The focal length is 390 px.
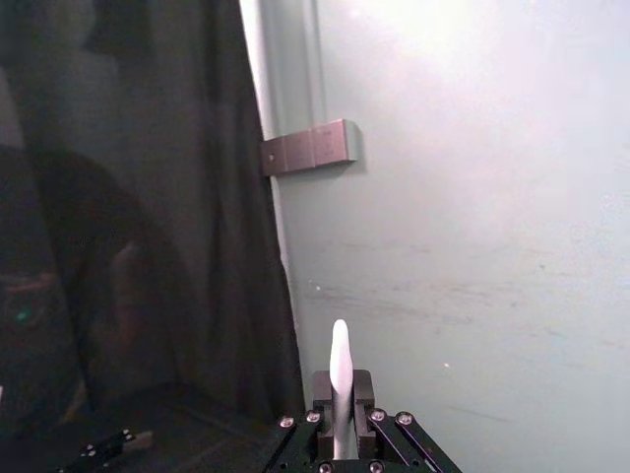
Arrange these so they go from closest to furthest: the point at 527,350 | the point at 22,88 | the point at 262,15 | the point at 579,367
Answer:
the point at 579,367 < the point at 527,350 < the point at 22,88 < the point at 262,15

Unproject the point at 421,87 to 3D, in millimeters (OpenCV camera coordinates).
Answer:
(207, -289, 743)

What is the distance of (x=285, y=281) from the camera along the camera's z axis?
1.022m

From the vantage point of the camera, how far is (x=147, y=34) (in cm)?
87.5

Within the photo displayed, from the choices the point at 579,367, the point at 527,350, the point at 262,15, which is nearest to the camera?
the point at 579,367

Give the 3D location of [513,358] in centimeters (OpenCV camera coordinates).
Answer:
(36.5, 22.1, 70.6)

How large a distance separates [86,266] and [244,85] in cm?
57.2

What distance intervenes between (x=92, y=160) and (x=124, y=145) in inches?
2.97

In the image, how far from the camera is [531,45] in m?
0.620

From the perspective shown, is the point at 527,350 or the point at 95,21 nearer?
the point at 527,350

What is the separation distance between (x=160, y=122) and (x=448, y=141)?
2.102ft

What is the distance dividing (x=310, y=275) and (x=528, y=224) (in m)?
0.522

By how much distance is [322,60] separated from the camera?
0.877 m

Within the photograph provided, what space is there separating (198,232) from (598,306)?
82.6cm

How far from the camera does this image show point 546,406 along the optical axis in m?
0.681

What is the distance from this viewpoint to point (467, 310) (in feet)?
2.457

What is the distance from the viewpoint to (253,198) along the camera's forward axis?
39.39 inches

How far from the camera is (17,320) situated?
75.3 cm

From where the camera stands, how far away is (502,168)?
67.4 centimetres

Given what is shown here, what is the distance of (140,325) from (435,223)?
704 mm

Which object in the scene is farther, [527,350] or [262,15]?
[262,15]

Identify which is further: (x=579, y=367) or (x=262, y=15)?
(x=262, y=15)

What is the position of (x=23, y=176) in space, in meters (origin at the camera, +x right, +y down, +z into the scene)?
(-0.569, -0.118, 0.751)
